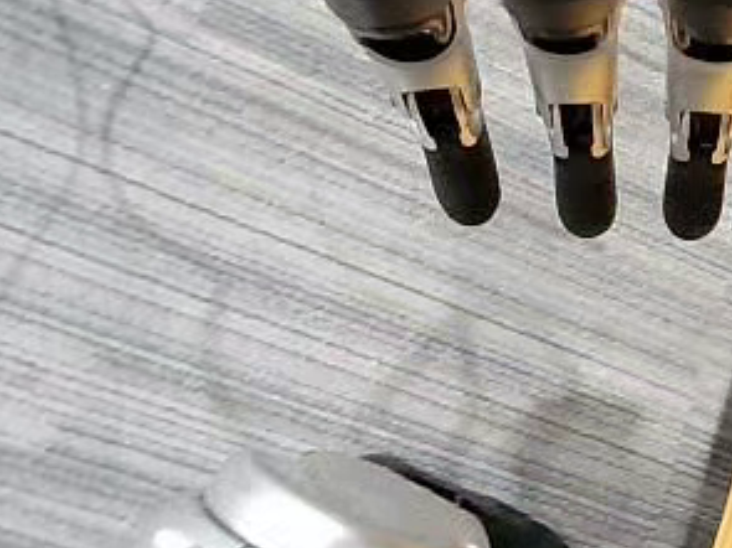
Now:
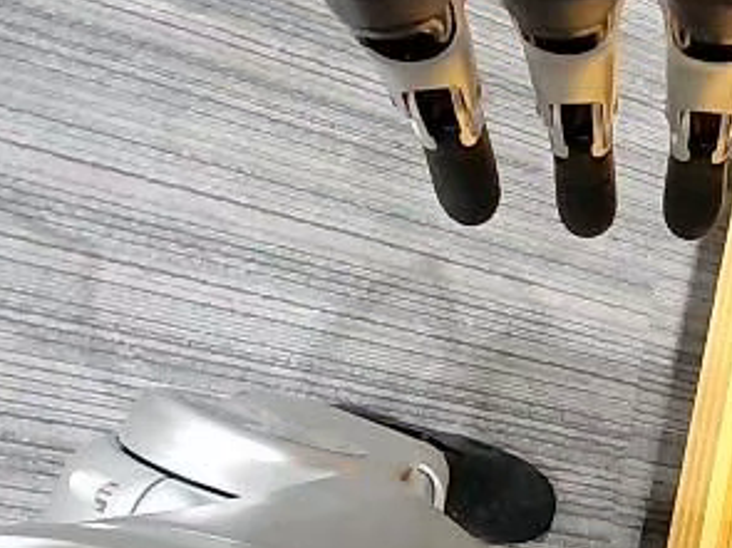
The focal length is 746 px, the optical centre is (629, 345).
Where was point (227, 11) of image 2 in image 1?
[333, 77]
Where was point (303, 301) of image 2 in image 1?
[363, 351]
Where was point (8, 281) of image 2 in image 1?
[95, 305]
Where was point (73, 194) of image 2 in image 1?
[167, 230]
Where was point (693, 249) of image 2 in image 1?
out of view
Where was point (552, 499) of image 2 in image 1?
out of view
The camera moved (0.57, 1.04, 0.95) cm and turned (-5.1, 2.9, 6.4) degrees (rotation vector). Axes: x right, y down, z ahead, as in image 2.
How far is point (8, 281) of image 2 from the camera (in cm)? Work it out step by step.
Match in image 1: (95, 305)
Lens distortion: small
Without the rotation = (95, 305) rotated by (5.1, -2.9, -6.4) degrees = (28, 300)
Disparity in x = 28 - 8 = 20 px
Pixels from centre = 28 - 629 = -601 px
Depth = (focal length * move right - pixels from centre * move ahead) / disparity = (746 * 0.57 - (-601) * 0.95) / 20 = (425.22 - (-570.95)) / 20 = 996.17 / 20 = 49.8 cm
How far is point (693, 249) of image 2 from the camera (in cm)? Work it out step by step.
Match in image 1: out of view, so can't triangulate
Estimated depth: about 64.7 cm
